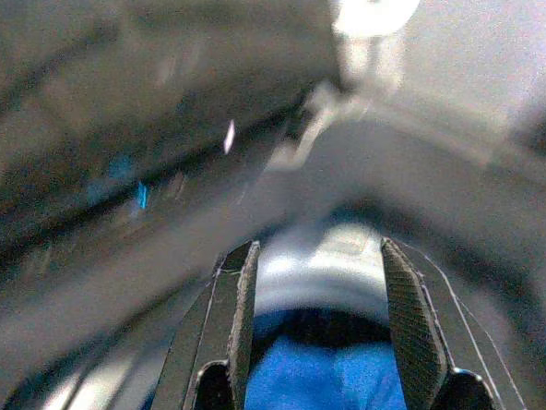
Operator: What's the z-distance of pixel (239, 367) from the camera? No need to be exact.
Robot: 8 cm
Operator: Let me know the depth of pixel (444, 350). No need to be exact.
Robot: 7 cm
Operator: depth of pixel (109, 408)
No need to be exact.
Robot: 26 cm
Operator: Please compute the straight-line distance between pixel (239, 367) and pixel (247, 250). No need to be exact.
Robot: 3 cm
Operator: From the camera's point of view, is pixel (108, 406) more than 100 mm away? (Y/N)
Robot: Y
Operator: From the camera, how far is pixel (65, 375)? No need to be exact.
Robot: 25 cm
